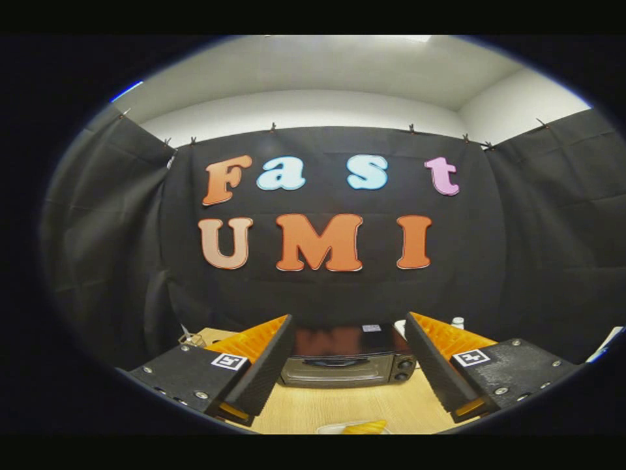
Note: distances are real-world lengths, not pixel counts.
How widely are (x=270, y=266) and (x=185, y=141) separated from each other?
168.4cm

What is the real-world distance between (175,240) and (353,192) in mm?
881

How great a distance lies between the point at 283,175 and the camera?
0.898 m

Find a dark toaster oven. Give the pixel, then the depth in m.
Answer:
(347, 361), 0.413 m

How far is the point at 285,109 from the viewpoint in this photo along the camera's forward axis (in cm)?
160.6

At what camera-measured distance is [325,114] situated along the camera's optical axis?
160.6 cm

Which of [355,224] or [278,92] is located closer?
[355,224]

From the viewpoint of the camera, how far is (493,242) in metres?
0.753

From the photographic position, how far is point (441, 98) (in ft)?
4.892

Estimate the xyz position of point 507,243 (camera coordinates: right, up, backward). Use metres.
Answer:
(0.955, -0.035, -0.735)

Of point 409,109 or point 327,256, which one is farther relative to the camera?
point 409,109

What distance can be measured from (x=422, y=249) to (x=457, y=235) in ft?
0.651

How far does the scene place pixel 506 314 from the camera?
0.663 meters

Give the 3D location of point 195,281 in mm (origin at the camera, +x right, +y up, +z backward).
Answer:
(-582, -242, -907)

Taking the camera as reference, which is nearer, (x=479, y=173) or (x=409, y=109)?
(x=479, y=173)

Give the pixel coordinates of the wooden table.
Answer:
(324, 408)

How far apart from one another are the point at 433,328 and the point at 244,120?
204.8cm

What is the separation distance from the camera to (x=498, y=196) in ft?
2.512

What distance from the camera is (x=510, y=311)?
0.651 m
